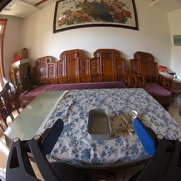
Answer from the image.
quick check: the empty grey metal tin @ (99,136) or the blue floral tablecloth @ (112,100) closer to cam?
empty grey metal tin
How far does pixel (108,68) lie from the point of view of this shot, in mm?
1593
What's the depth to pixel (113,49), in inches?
59.5
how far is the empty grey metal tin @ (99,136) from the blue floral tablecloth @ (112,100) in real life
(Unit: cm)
44.3
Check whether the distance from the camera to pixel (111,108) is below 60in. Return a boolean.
true
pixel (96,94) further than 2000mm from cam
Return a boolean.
false
